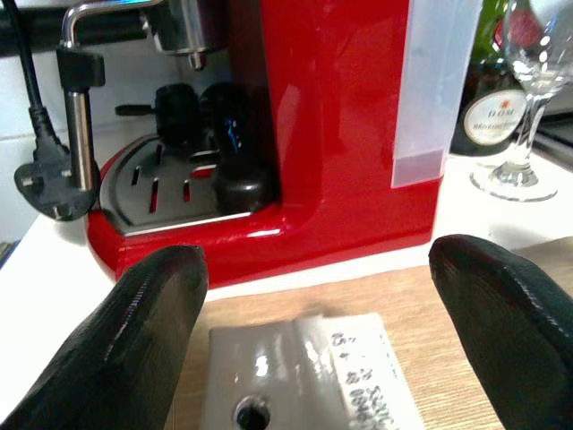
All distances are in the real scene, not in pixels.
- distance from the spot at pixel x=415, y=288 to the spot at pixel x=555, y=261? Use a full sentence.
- The estimated distance from the spot at pixel x=555, y=261 to the spot at pixel x=415, y=288 is 10.3 cm.
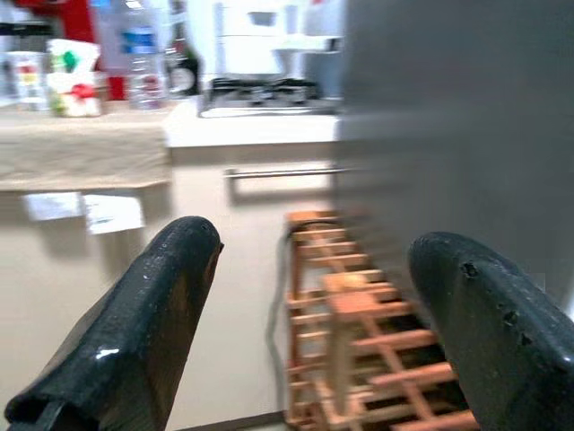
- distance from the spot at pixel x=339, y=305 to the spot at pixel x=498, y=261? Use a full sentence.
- The estimated distance from the spot at pixel x=498, y=261 to the spot at pixel x=339, y=305 is 34.2 cm.
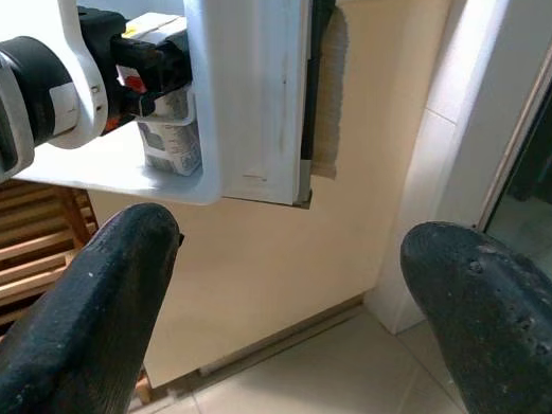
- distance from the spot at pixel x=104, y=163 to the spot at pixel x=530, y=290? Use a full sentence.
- The estimated distance from the spot at pixel x=530, y=290 to the spot at pixel x=104, y=163 is 26.7 cm.
